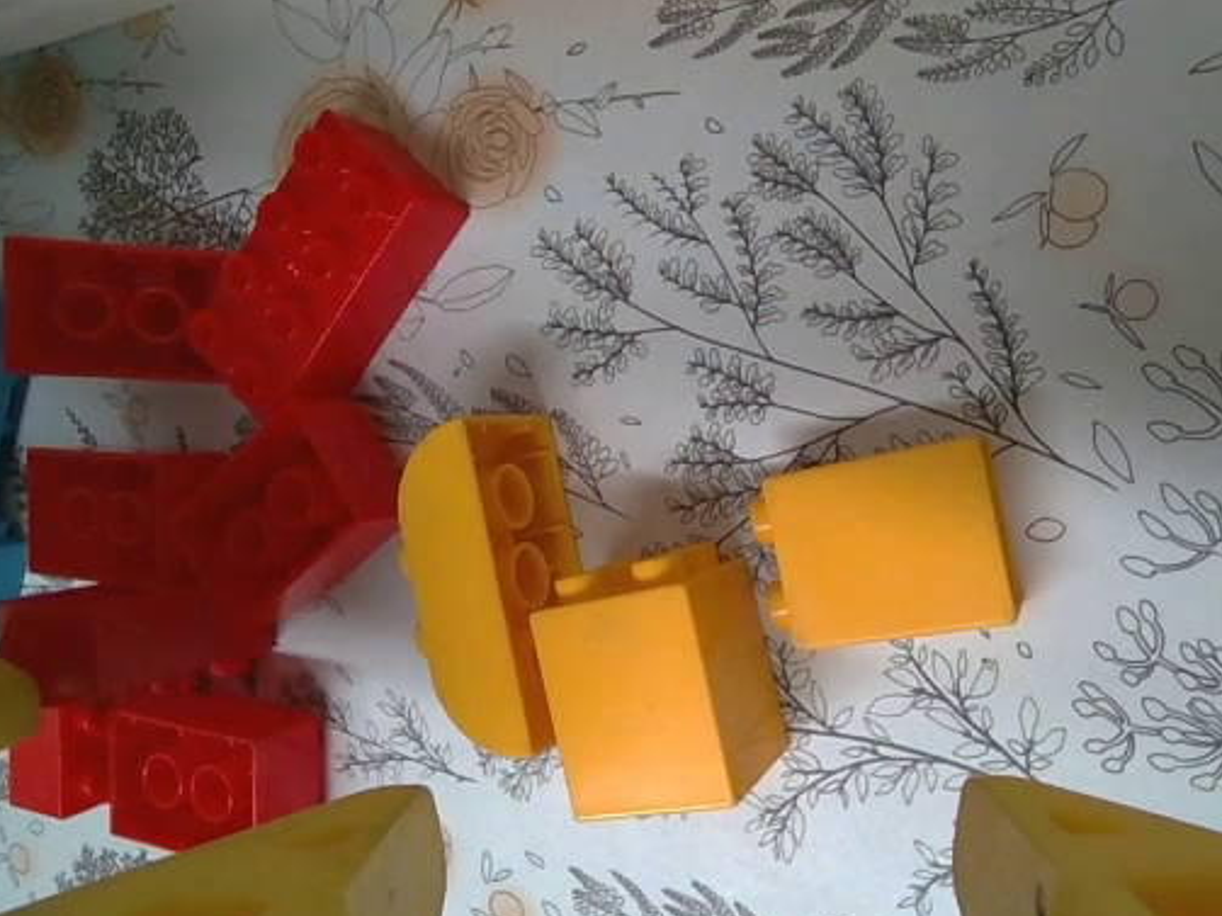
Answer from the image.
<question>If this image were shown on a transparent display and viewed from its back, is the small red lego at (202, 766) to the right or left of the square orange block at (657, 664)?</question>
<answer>right</answer>
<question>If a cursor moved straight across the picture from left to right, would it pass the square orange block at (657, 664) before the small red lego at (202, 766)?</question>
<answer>no</answer>
